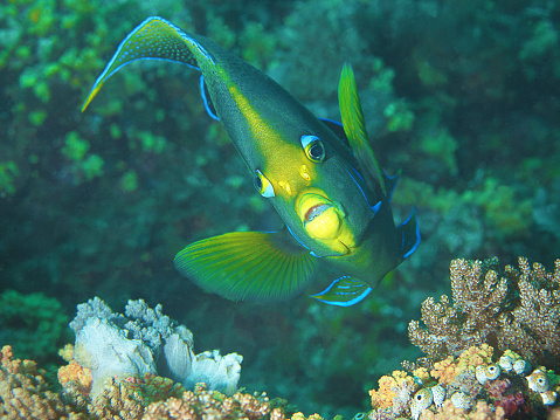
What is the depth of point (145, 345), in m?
0.60
